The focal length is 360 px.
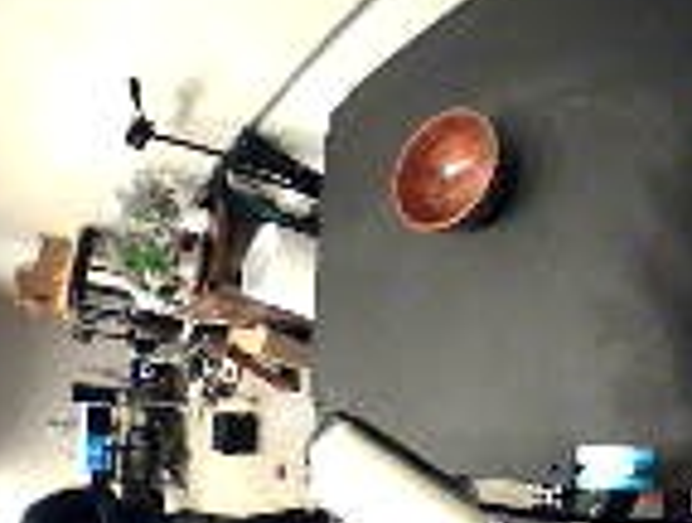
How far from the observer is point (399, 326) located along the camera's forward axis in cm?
64.6

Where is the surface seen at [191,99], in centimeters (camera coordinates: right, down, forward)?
(-49.5, -51.4, 110.1)

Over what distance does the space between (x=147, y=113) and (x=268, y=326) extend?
126.4 cm

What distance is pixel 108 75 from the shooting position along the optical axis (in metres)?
0.98

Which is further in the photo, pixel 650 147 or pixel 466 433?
pixel 466 433

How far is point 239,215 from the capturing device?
1.64 meters

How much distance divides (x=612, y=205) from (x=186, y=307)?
68.59 inches

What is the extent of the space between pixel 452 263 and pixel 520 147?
0.21 meters

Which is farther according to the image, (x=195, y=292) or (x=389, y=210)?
(x=195, y=292)

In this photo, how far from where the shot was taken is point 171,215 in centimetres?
151.7

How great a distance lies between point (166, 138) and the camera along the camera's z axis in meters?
1.11

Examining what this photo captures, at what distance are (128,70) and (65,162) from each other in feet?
2.44

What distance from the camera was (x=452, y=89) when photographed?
2.265 feet

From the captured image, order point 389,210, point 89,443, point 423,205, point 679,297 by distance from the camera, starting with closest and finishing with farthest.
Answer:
point 679,297
point 423,205
point 389,210
point 89,443

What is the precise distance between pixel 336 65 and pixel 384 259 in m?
0.59

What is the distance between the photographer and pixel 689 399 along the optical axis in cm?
27.5

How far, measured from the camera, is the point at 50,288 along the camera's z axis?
2.02 meters

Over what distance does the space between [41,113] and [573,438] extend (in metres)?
1.75

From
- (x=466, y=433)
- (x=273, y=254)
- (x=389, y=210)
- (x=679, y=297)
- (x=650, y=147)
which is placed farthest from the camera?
(x=273, y=254)

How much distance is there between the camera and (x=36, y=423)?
3.68 meters

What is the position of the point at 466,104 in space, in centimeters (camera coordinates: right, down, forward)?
(22.1, -29.1, 64.6)

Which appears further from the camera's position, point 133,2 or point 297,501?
point 297,501

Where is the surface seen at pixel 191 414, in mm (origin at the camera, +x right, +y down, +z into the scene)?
(-1865, 1818, 4170)
